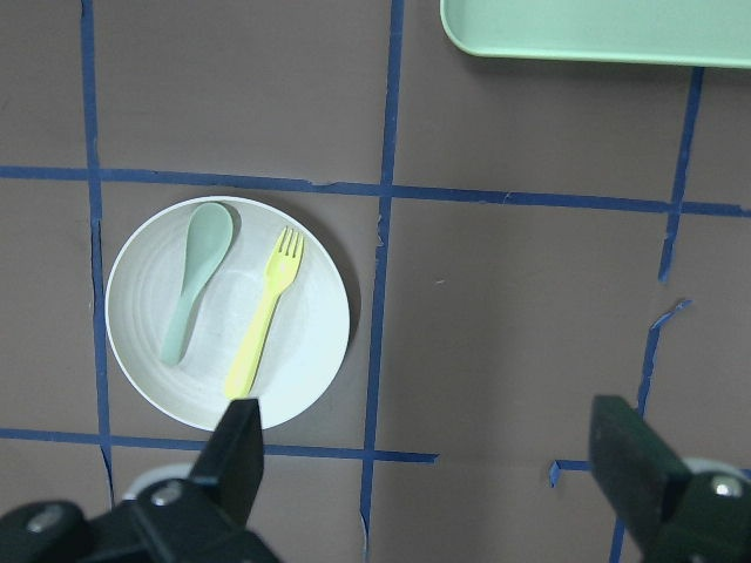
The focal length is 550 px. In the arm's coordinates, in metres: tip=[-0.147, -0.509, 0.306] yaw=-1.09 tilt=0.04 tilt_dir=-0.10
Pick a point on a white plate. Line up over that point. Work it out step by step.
White plate: pixel (309, 334)
Where the gripper would land: (399, 261)
Offset right in the image: about -0.079 m
Offset up in the image: about -0.063 m
Image right, in the arm's axes = (cos(yaw), sin(yaw)) = (cos(-1.09), sin(-1.09)) = (0.462, -0.887)
Image up, in the arm's axes = (-sin(yaw), cos(yaw)) = (0.887, 0.462)
Move = offset right * image right + offset up * image up = -0.079 * (0.462, -0.887) + (-0.063) * (0.887, 0.462) = (-0.092, 0.041) m
New position = tip + move = (-0.147, -0.509) + (-0.092, 0.041) = (-0.239, -0.468) m
Distance to move = sqrt((-0.092)^2 + 0.041^2) = 0.101 m
Lined up to begin with (within 0.02 m)? 0.101 >= 0.02, so no
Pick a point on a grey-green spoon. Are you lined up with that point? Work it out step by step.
Grey-green spoon: pixel (209, 229)
Where the gripper would land: (399, 261)
Offset right in the image: about -0.154 m
Offset up in the image: about 0.031 m
Image right, in the arm's axes = (cos(yaw), sin(yaw)) = (cos(-1.09), sin(-1.09)) = (0.462, -0.887)
Image up, in the arm's axes = (-sin(yaw), cos(yaw)) = (0.887, 0.462)
Move = offset right * image right + offset up * image up = -0.154 * (0.462, -0.887) + 0.031 * (0.887, 0.462) = (-0.044, 0.151) m
New position = tip + move = (-0.147, -0.509) + (-0.044, 0.151) = (-0.191, -0.358) m
Distance to move = sqrt((-0.044)^2 + 0.151^2) = 0.157 m
Lined up (within 0.02 m)? 0.157 >= 0.02, so no
